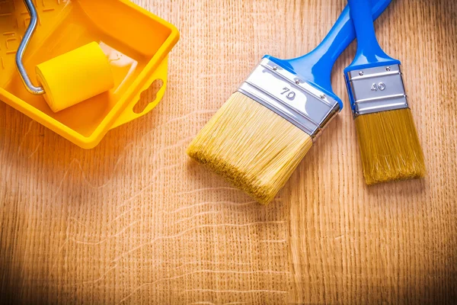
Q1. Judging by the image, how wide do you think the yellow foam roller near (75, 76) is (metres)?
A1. 0.051 metres

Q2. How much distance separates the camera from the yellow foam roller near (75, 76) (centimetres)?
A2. 48.2 centimetres

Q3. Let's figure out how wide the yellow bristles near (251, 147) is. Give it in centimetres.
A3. 7.4 centimetres

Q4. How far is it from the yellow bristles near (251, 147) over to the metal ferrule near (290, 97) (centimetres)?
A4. 4.9 centimetres

